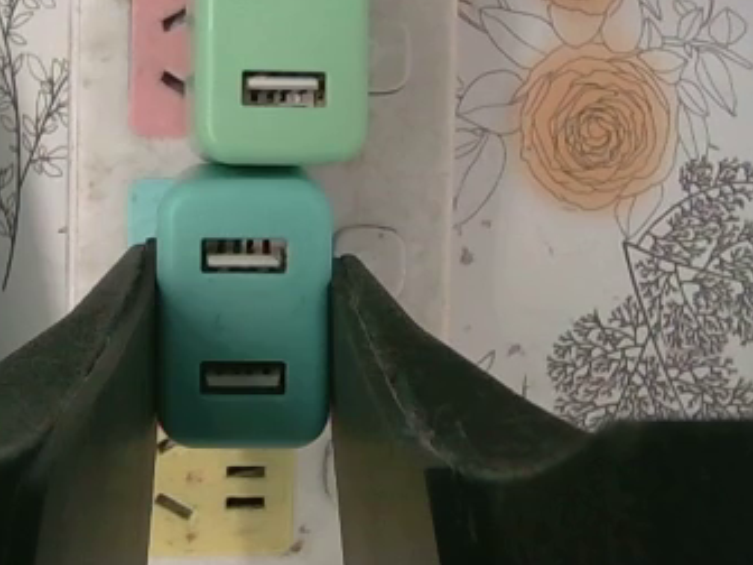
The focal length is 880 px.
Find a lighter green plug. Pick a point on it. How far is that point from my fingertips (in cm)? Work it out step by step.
Where the fingertips would meet: at (247, 271), depth ≈ 14.9 cm
Lighter green plug: at (279, 30), depth ≈ 13.1 cm
Forward = object depth - fingertip depth = 13.1 - 14.9 = -1.8 cm
Right of the fingertips ≈ 0.5 cm
Down from the fingertips ≈ -3.8 cm
Straight-line distance = √(forward² + right² + down²) = √((-1.8)² + 0.5² + (-3.8)²) = 4.2 cm
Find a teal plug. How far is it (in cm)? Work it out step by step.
Position in the image: (245, 317)
Edge pixels: (243, 169), (243, 447)
Apparent span = 447 - 169 = 278 px
True span ≈ 4.1 cm
Distance from the camera = focal length · true span / apparent span = 880 · 4.1 / 278 = 13.0 cm
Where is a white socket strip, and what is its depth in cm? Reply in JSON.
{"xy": [400, 70], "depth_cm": 17.8}
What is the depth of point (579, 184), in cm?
21.4
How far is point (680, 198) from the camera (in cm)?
21.7
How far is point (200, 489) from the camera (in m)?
0.175
